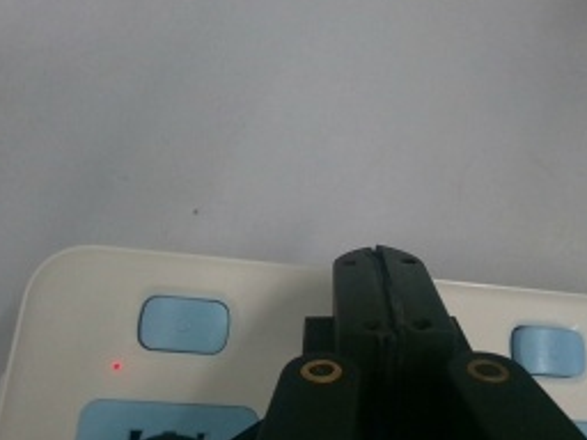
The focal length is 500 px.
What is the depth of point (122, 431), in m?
0.097
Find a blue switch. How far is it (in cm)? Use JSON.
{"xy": [549, 354], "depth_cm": 11.8}
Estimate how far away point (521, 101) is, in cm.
17.7
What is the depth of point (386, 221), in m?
0.153
